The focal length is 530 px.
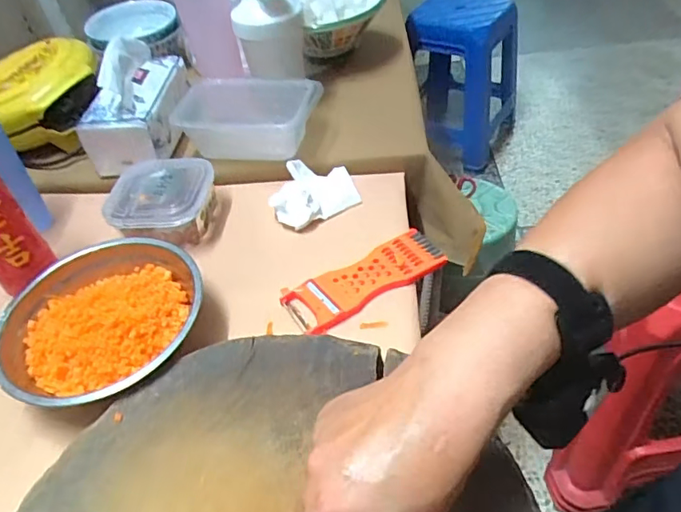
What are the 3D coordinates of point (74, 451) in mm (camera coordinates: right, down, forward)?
(-201, 148, 400)

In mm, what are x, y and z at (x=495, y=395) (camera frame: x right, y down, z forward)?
(75, 67, 256)

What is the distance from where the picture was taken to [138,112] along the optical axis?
25.03 inches

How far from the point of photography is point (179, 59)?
72.5 cm

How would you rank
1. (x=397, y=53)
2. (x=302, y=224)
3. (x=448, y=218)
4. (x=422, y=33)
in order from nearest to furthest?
1. (x=302, y=224)
2. (x=448, y=218)
3. (x=397, y=53)
4. (x=422, y=33)

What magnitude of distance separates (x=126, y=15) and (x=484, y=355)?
33.80 inches

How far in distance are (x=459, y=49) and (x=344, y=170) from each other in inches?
52.34

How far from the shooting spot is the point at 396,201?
2.128 ft

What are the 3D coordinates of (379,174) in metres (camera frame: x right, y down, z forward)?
(0.049, -0.103, 0.671)

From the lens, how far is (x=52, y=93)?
0.675 metres

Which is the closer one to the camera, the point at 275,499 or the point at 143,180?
the point at 275,499

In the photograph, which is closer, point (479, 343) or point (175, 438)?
point (479, 343)

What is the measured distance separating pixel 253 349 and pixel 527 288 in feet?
0.808

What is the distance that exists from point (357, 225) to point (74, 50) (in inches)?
18.62

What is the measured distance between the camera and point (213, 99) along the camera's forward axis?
2.371 ft

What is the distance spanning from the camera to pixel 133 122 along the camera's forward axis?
62.3 cm

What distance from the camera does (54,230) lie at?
65.9cm

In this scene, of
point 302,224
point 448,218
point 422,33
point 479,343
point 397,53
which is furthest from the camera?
point 422,33

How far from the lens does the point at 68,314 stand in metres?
0.475

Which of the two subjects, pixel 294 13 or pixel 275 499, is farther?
pixel 294 13

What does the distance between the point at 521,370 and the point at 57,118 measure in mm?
656

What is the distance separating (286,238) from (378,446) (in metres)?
0.374

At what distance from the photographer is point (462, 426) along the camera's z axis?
249 millimetres
